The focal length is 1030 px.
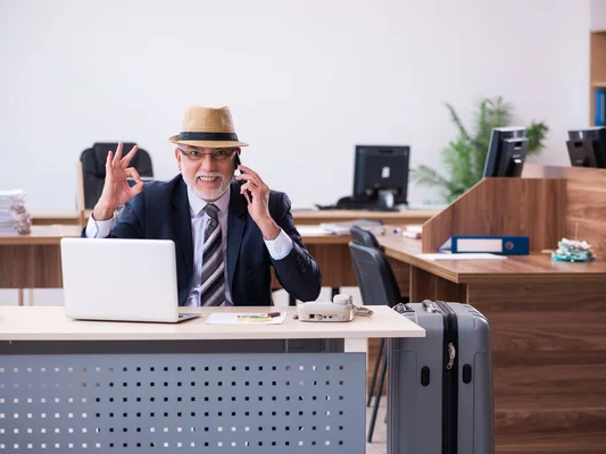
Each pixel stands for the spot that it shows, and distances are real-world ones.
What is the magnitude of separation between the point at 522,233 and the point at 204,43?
502cm

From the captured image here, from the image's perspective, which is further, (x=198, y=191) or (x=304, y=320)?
(x=198, y=191)

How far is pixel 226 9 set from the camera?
9260 millimetres

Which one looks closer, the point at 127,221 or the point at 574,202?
the point at 127,221

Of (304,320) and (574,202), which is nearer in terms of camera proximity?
(304,320)

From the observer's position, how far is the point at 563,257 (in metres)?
4.49

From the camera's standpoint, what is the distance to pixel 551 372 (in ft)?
13.6

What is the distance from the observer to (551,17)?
963cm

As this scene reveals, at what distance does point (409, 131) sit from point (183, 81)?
2.12 m

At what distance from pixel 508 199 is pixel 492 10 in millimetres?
5039

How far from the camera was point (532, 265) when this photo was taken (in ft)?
14.3

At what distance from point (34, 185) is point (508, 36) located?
4537 millimetres

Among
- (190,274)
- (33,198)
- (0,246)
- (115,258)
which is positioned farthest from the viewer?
(33,198)

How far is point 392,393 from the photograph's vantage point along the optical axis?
2988 millimetres

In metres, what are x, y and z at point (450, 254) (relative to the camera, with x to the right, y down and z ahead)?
(0.67, 0.13, 4.69)

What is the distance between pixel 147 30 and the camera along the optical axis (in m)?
9.18

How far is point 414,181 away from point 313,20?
5.69ft

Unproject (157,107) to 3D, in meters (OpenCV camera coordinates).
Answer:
(-1.30, -1.08, 9.25)

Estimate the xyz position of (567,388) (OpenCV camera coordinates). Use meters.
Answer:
(1.07, 0.65, 4.17)

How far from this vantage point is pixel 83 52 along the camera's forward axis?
9146mm

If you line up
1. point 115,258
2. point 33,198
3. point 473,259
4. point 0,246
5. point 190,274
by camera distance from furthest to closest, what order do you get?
1. point 33,198
2. point 0,246
3. point 473,259
4. point 190,274
5. point 115,258

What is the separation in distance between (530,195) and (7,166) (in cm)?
566

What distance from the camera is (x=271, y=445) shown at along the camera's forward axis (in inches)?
113
